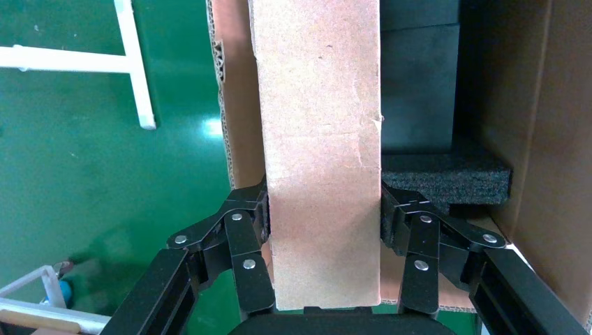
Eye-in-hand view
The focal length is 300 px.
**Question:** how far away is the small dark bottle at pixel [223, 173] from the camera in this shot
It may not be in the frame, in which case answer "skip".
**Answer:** skip

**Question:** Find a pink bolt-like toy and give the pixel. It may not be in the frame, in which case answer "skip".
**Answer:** skip

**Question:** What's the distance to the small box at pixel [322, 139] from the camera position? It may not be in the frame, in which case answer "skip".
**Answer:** 5.5 inches

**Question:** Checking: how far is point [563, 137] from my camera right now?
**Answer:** 10.5 inches

